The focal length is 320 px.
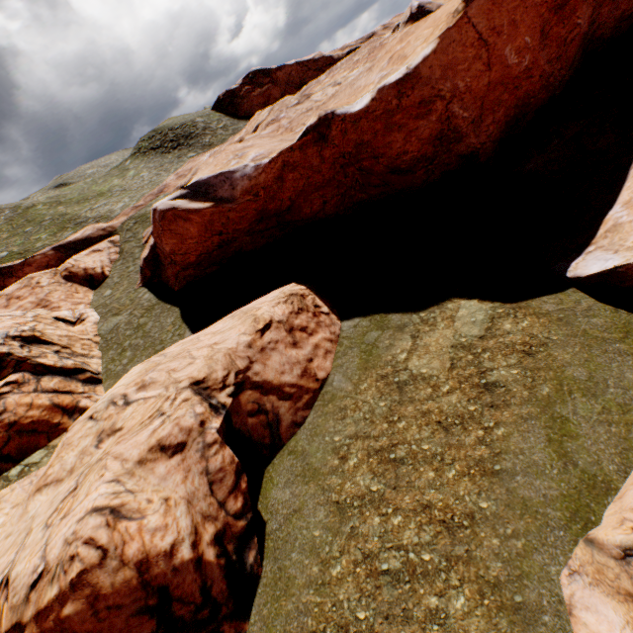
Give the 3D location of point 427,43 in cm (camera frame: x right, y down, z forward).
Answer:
(562, -1380, 1598)

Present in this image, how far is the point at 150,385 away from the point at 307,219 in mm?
14193

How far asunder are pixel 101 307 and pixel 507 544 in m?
27.5

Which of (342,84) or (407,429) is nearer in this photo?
(407,429)

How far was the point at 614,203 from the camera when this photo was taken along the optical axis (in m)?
13.5

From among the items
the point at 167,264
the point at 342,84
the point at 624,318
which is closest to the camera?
the point at 624,318

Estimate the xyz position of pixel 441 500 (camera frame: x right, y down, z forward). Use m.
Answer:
(3.67, 5.41, 9.29)

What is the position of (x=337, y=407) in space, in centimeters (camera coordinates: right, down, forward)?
(84, 362, 1252)

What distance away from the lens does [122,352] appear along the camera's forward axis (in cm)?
1945

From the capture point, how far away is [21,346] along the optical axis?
16.9 meters

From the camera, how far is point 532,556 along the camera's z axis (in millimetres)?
7930

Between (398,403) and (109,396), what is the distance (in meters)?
11.3

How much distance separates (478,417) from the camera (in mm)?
10648

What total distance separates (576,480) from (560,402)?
2410 mm

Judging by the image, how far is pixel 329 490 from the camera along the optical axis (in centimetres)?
1032

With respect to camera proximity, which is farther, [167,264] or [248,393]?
[167,264]

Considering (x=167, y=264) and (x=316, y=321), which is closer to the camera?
(x=316, y=321)

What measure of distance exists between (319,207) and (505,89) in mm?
12465

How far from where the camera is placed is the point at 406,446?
1069 centimetres

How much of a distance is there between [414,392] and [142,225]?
3100cm

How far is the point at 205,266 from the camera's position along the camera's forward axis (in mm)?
22188

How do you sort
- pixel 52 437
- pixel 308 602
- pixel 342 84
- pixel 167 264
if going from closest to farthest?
pixel 308 602
pixel 52 437
pixel 167 264
pixel 342 84

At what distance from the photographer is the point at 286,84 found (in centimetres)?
5353
